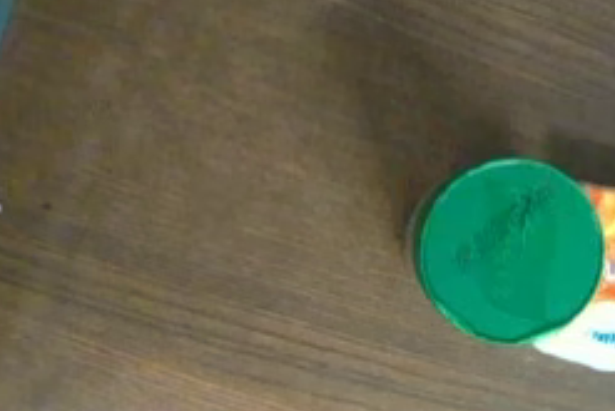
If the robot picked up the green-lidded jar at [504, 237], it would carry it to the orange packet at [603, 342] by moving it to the right in the frame.
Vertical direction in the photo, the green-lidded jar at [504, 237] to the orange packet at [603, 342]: down.
